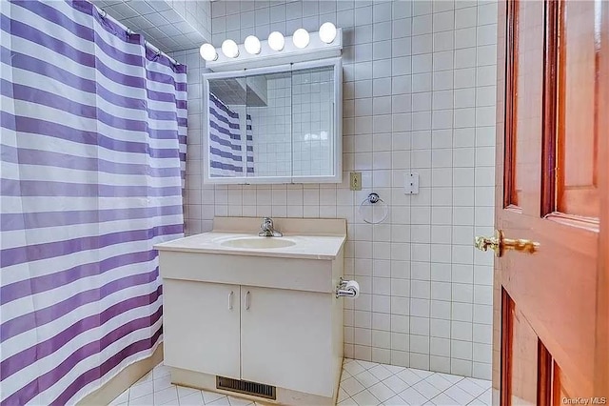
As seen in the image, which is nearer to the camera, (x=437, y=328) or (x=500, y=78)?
(x=500, y=78)

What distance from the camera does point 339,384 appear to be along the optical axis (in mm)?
1513

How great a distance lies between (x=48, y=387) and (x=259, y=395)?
826mm

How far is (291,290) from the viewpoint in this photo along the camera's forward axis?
4.15ft

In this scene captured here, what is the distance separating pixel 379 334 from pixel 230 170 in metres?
1.30

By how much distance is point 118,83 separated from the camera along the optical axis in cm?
141

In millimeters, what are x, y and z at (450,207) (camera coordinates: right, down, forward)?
(767, 22, 1555)

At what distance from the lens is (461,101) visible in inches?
59.8

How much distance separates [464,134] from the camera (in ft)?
4.98

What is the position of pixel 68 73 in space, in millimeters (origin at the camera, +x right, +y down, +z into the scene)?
(-918, -503, 1154)

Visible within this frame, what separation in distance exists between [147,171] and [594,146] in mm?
1651

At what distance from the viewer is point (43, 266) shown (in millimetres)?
1074

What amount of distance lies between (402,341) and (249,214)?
1.15 metres

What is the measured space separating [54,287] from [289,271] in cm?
89

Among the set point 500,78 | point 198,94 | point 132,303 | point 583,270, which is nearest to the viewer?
point 583,270

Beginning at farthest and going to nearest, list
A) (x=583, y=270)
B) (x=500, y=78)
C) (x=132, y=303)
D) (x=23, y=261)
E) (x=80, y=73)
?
(x=132, y=303) → (x=80, y=73) → (x=23, y=261) → (x=500, y=78) → (x=583, y=270)

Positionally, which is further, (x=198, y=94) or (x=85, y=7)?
(x=198, y=94)

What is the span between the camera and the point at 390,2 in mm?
1594

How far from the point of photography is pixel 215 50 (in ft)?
5.90

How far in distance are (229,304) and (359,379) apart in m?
0.81

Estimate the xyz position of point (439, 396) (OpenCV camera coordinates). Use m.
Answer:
(0.65, 0.93, 1.43)

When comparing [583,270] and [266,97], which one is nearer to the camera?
[583,270]

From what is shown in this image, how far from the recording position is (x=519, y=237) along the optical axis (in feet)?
1.93
